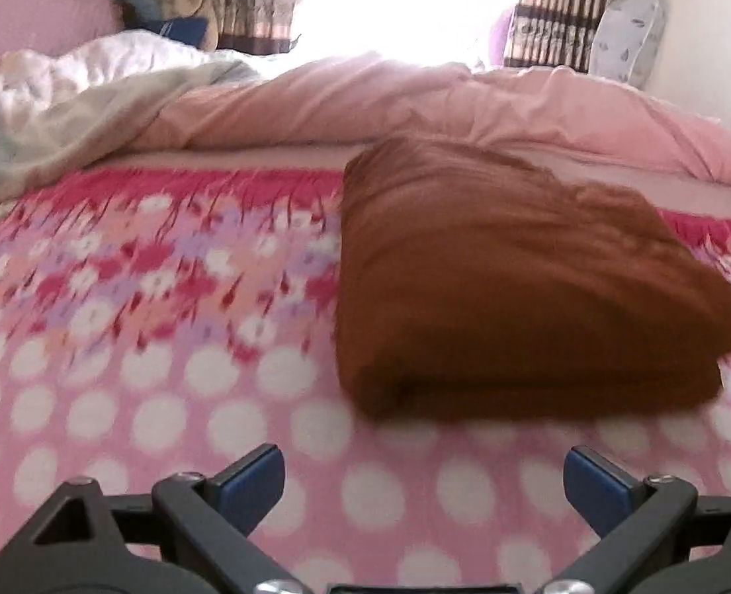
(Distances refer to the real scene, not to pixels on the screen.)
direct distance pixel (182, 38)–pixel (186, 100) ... 1555mm
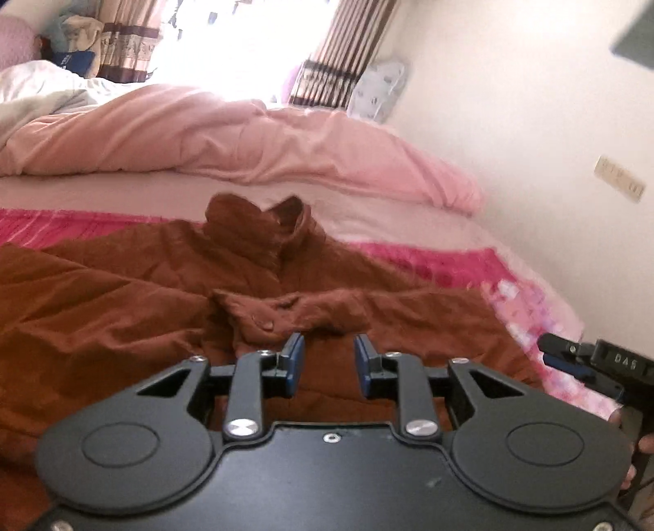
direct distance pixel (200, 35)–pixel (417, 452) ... 3151mm
